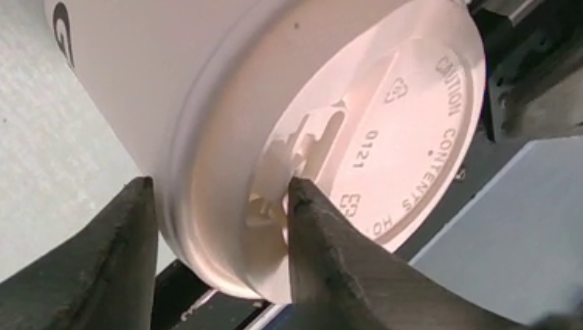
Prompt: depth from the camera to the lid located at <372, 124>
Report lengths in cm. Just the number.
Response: 14.6

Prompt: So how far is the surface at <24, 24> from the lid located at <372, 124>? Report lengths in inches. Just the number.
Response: 4.9

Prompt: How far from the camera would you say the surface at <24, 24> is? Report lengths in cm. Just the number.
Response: 20.4

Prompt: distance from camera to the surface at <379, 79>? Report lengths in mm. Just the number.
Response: 138

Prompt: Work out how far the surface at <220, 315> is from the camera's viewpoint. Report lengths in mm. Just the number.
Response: 353

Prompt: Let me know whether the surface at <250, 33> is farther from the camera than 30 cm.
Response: No

